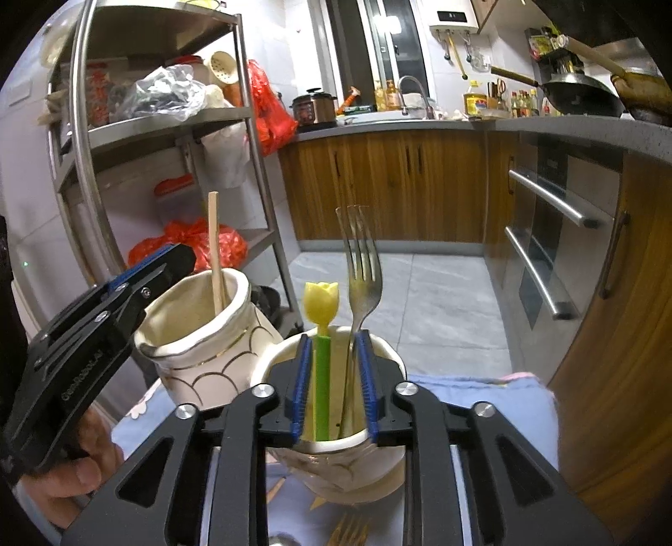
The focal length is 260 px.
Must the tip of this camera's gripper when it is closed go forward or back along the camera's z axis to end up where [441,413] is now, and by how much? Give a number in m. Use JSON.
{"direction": "back", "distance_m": 0.066}

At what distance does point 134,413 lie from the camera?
21.1 centimetres

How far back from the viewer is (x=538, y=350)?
1.700ft

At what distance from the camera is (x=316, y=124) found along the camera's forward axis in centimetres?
137.8

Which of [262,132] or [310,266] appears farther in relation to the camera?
[310,266]

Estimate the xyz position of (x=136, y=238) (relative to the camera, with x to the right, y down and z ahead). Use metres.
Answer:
(-0.669, -0.130, 0.671)

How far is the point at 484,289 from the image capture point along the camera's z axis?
3.684ft

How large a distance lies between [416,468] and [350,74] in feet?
7.389

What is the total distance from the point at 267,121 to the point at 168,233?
0.867 meters

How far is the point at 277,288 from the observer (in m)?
1.437

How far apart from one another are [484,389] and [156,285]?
0.908ft

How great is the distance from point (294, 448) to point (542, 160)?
2.586 feet

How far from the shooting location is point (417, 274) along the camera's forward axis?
4.419 feet

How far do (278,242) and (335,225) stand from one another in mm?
761

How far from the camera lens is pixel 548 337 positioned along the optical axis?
470 millimetres

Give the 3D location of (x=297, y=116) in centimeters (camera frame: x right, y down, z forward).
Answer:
(-24.1, -100.1, 137.5)

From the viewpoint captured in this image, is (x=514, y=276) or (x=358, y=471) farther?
(x=514, y=276)

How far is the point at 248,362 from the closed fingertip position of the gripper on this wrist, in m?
0.050

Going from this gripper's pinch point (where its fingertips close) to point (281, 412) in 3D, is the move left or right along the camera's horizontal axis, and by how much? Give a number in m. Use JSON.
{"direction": "left", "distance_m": 0.018}

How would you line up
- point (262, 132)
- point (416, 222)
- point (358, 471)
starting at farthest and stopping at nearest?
point (416, 222), point (262, 132), point (358, 471)

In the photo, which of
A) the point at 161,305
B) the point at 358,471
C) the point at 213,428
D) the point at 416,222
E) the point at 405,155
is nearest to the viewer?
the point at 213,428

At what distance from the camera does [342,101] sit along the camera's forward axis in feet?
5.662

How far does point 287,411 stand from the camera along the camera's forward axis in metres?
0.070

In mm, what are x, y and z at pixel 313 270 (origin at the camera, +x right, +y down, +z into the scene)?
(-139, -41, 1548)

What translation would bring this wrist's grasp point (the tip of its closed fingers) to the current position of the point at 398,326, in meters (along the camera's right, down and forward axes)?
(0.257, 0.168, 0.908)

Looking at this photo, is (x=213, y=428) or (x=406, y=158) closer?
(x=213, y=428)

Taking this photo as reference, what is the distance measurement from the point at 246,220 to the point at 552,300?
1.287m
